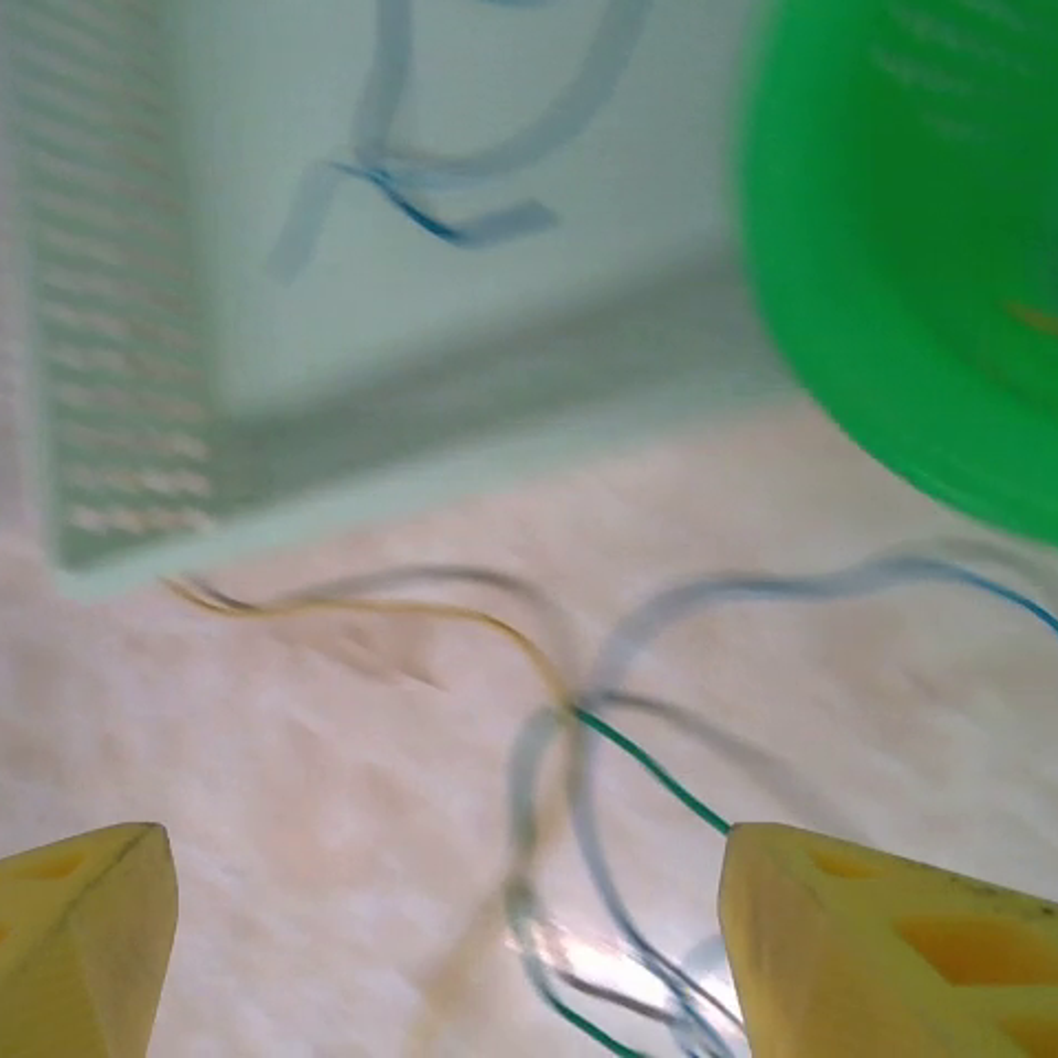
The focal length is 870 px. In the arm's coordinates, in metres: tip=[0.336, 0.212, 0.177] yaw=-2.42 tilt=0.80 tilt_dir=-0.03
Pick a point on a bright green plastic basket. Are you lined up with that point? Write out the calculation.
Bright green plastic basket: at (944, 166)
Spot straight below the gripper: (821, 703)
Error right in the picture ≈ 0.039 m
Error up in the picture ≈ 0.111 m
Picture right, in the arm's axes = (cos(yaw), sin(yaw)) = (cos(-2.42), sin(-2.42)) = (-0.751, -0.661)
Picture up, in the arm's axes = (-sin(yaw), cos(yaw)) = (0.661, -0.751)
Move = error right × picture right + error up × picture up = 0.039 × (-0.751, -0.661) + 0.111 × (0.661, -0.751) = (0.044, -0.109) m
Target = tip + move = (0.336, 0.212) + (0.044, -0.109) = (0.380, 0.103) m
Distance to move = √(0.044² + (-0.109)²) = 0.118 m
Lined up (within 0.02 m)? 0.118 ≥ 0.02, so no
